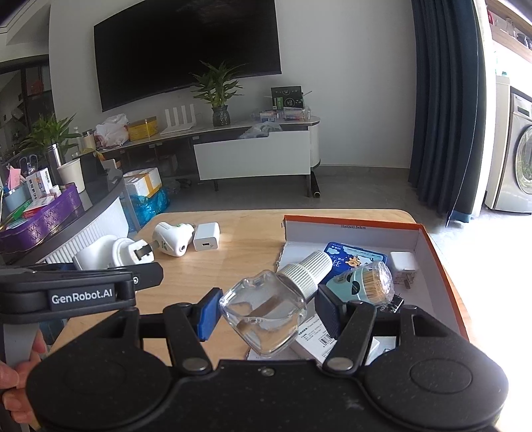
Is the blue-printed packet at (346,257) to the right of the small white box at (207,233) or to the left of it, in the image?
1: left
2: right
2

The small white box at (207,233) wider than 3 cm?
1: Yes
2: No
1

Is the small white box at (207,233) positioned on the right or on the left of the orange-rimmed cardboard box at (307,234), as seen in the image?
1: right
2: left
2

